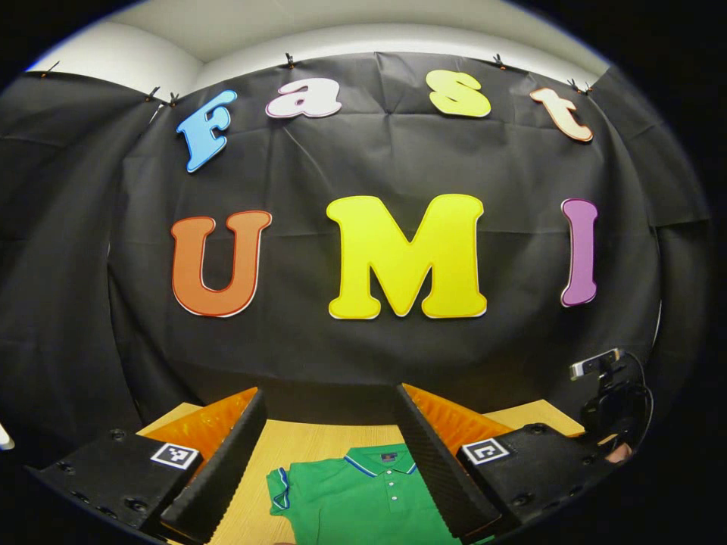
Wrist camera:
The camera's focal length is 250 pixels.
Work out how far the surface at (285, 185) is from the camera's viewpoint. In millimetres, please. 464
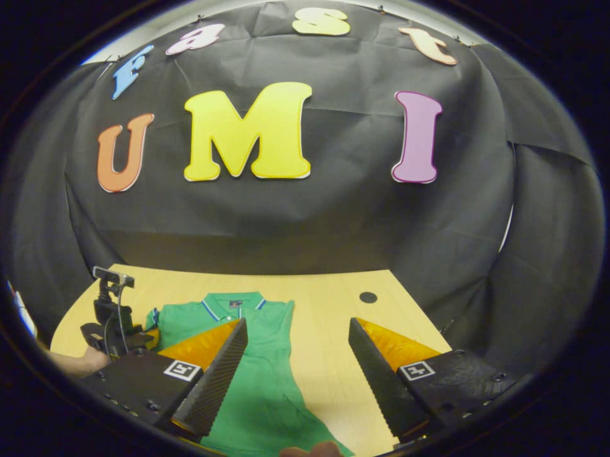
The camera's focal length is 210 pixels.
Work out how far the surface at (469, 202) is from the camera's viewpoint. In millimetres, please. 523
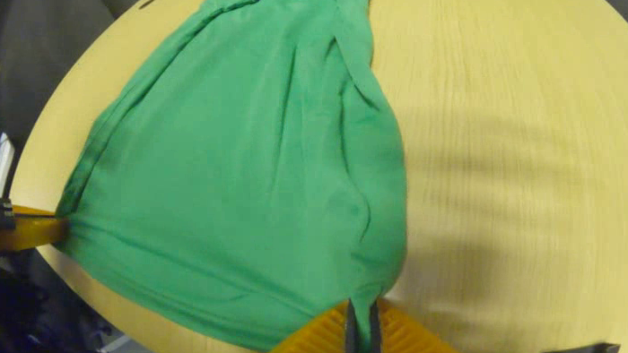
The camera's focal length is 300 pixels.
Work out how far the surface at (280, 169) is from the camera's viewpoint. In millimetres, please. 177
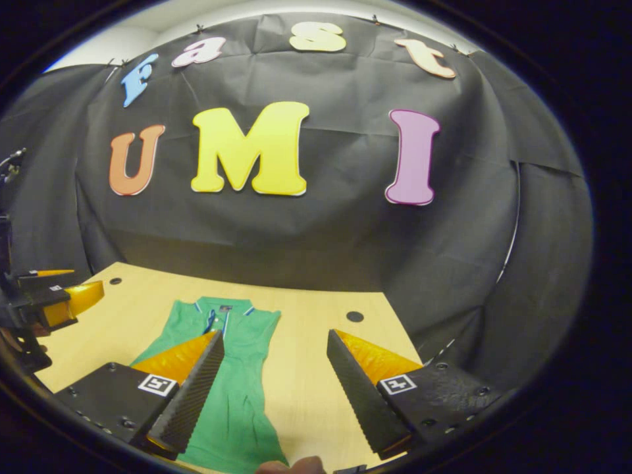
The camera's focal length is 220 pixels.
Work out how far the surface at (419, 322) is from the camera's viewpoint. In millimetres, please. 627
